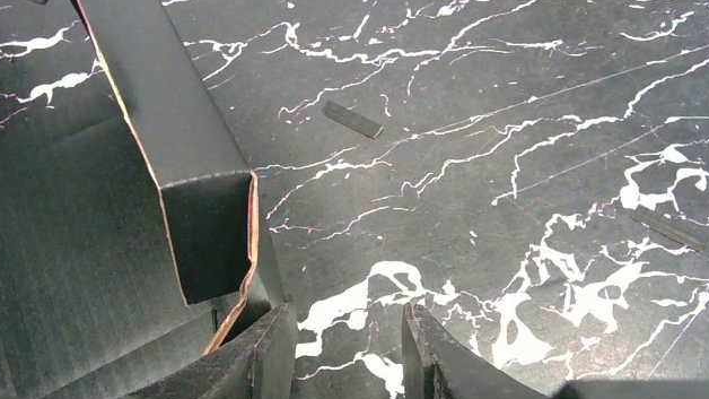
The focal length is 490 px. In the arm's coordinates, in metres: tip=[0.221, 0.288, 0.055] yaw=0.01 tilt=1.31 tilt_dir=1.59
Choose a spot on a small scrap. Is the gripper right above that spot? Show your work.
Small scrap: pixel (351, 120)
Spot straight below the gripper: (355, 348)
Error right in the picture: about -0.001 m
Error up in the picture: about 0.107 m
Picture right, in the arm's axes = (cos(yaw), sin(yaw)) = (cos(0.01), sin(0.01)) = (1.000, 0.010)
Picture up, in the arm's axes = (-sin(yaw), cos(yaw)) = (-0.010, 1.000)
Move = error right * picture right + error up * picture up = -0.001 * (1.000, 0.010) + 0.107 * (-0.010, 1.000) = (-0.002, 0.107) m
New position = tip + move = (0.221, 0.288) + (-0.002, 0.107) = (0.219, 0.395) m
Distance to move = sqrt((-0.002)^2 + 0.107^2) = 0.107 m
Lined up (within 0.02 m)? 0.107 >= 0.02, so no
